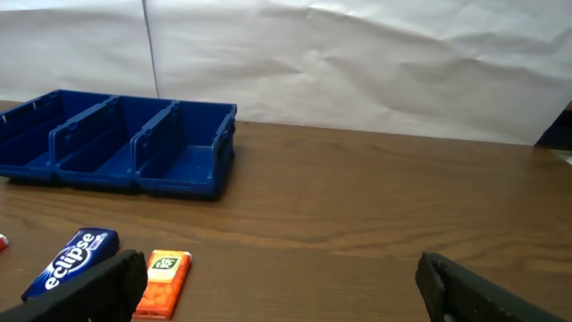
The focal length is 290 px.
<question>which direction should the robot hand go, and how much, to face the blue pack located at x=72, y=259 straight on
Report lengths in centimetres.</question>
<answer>Left 19.0 cm / down 12.3 cm.</answer>
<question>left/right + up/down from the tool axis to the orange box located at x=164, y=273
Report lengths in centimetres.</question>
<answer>Left 10.9 cm / down 13.4 cm.</answer>
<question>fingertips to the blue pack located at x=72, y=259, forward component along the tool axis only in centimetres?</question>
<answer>About 10.9 cm.</answer>
